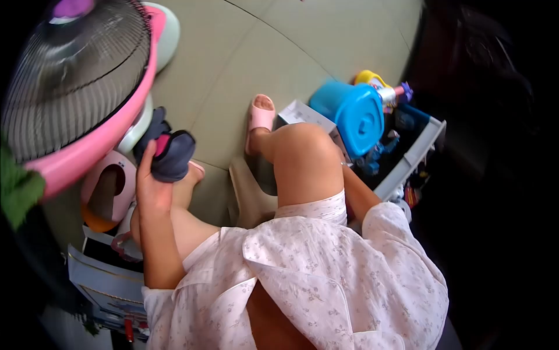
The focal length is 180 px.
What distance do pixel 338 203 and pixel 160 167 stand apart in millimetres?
329

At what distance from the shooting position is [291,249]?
0.206m

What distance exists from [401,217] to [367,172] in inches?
33.40

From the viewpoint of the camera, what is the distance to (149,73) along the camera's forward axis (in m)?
0.226

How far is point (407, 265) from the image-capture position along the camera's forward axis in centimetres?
13.4

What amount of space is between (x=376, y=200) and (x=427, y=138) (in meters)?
0.604

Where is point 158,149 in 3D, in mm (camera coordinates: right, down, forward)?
(-189, -38, 256)

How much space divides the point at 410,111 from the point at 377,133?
0.455 meters

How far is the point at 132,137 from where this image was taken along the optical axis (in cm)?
19.2

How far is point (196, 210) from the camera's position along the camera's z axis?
89.9 cm

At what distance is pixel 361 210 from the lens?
0.380 m

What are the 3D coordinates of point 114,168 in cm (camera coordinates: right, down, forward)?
(-57.4, -1.5, 47.0)

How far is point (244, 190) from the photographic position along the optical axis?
61.1 centimetres

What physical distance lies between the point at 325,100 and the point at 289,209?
47.5 cm

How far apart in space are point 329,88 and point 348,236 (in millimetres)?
574

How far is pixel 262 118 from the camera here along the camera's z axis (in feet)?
2.173

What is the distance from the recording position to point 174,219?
314 millimetres

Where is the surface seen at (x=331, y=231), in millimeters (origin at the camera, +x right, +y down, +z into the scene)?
(79, 78, 220)
